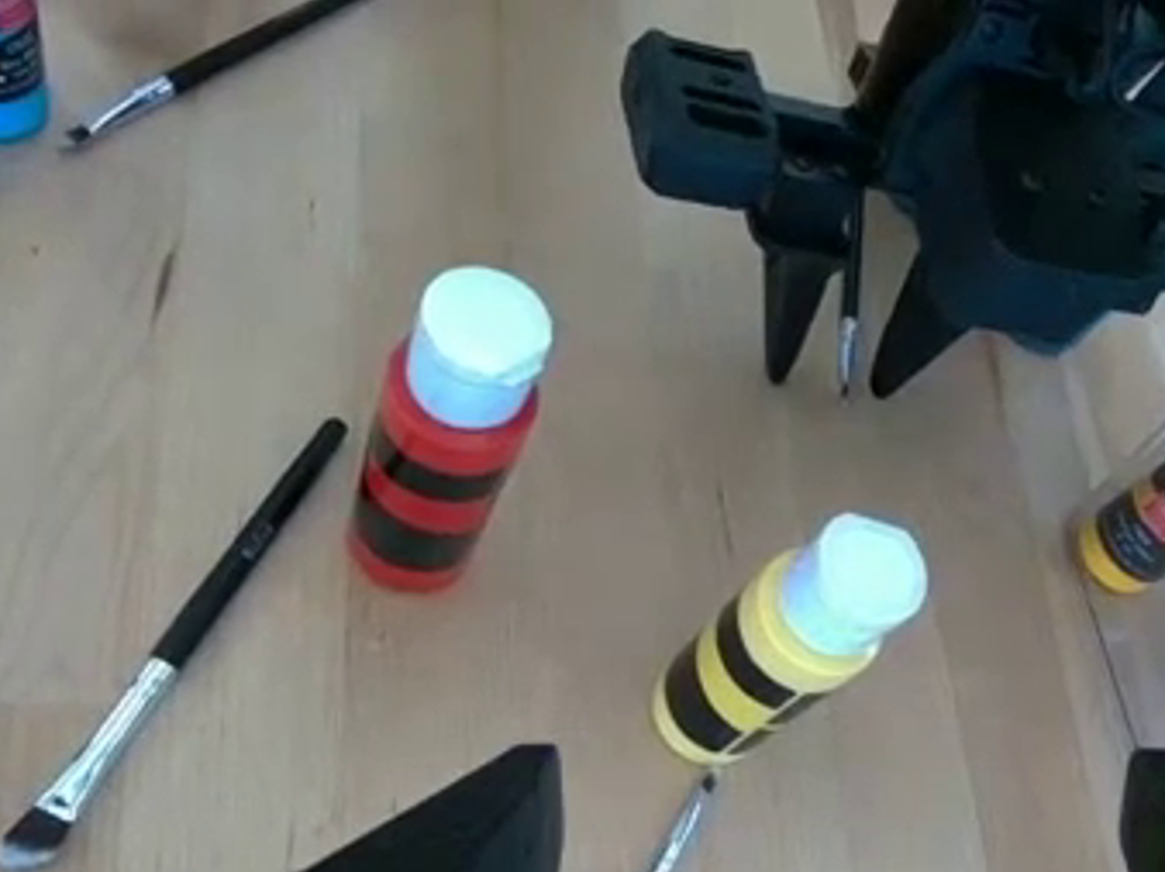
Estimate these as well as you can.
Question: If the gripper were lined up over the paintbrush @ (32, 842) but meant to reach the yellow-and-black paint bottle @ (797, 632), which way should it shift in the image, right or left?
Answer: Right.

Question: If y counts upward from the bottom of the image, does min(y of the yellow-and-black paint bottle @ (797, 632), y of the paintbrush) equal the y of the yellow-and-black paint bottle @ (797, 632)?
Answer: No.

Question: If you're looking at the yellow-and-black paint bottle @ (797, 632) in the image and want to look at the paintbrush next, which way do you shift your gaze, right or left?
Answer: Left.

